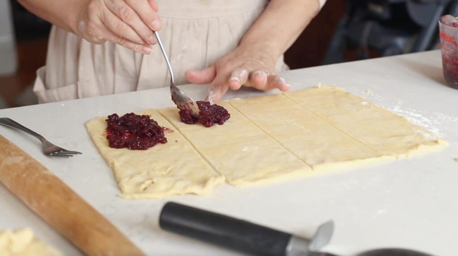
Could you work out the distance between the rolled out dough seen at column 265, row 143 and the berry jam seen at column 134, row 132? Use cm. 16.1 cm
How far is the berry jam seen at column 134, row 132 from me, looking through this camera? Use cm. 97.6 cm
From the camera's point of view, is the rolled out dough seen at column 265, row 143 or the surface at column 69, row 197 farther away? The rolled out dough seen at column 265, row 143
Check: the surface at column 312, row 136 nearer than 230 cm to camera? Yes
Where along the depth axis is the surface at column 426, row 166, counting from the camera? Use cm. 93.1 cm
